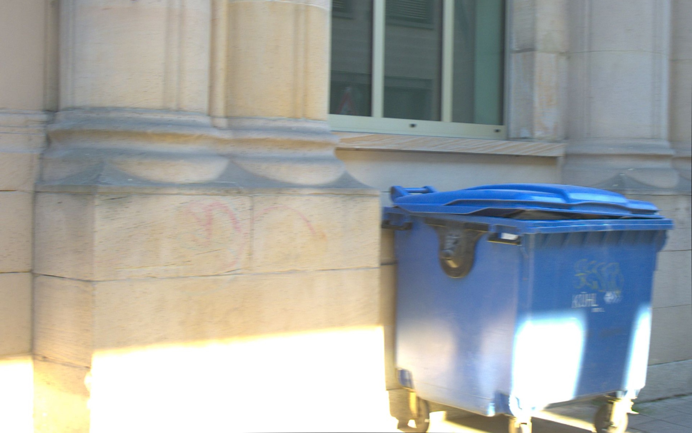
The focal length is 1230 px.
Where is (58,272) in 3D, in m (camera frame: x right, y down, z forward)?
(-1.21, 0.25, 5.23)

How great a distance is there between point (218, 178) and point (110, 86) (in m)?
0.61

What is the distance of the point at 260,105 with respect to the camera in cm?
569

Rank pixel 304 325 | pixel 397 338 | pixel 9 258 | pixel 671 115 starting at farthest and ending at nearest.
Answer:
1. pixel 671 115
2. pixel 397 338
3. pixel 304 325
4. pixel 9 258

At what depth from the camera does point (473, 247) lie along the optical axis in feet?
20.0

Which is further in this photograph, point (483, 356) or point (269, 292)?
point (483, 356)

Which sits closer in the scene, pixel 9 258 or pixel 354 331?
pixel 9 258

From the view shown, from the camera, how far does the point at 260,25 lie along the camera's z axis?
568cm

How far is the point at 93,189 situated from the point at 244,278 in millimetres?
774

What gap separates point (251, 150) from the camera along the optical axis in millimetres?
5641

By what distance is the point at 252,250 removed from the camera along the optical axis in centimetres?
544

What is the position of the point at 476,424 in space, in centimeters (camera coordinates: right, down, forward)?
(67, 106, 621)

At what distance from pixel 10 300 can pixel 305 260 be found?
132 cm

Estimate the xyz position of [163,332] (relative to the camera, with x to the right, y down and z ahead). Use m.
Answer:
(-0.75, 0.50, 5.14)

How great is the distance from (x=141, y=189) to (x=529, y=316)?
199 cm

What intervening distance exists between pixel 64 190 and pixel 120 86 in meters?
0.49

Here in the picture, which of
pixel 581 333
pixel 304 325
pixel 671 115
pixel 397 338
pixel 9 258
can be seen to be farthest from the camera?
pixel 671 115

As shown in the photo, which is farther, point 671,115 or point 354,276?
point 671,115

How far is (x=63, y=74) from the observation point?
5474 millimetres

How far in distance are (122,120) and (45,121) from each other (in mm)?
433

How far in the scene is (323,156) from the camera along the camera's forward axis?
228 inches

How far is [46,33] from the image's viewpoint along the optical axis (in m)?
5.40

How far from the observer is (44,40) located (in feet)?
17.7
